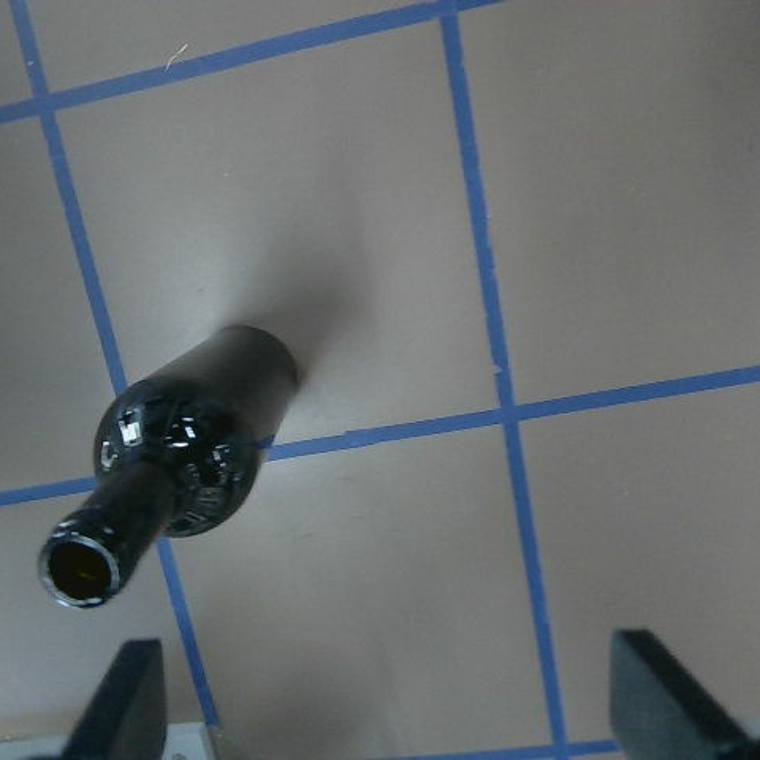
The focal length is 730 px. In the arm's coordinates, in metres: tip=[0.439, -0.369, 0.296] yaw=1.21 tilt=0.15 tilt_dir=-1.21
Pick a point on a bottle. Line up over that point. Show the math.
Bottle: pixel (186, 436)
Spot straight below the gripper: (403, 380)
Error right in the image ~ -0.086 m
Error up in the image ~ 0.010 m (as if seen from straight overhead; perspective puts the point's pixel below the landing spot)
Image right, in the arm's axes = (cos(yaw), sin(yaw)) = (cos(1.21), sin(1.21)) = (0.353, 0.936)
Image up, in the arm's axes = (-sin(yaw), cos(yaw)) = (-0.936, 0.353)
Move = error right * image right + error up * image up = -0.086 * (0.353, 0.936) + 0.010 * (-0.936, 0.353) = (-0.040, -0.077) m
Goal = tip + move = (0.439, -0.369) + (-0.040, -0.077) = (0.399, -0.446) m
Length of the move = sqrt((-0.040)**2 + (-0.077)**2) = 0.087 m
Already lined up (within 0.02 m)? 0.087 >= 0.02, so no
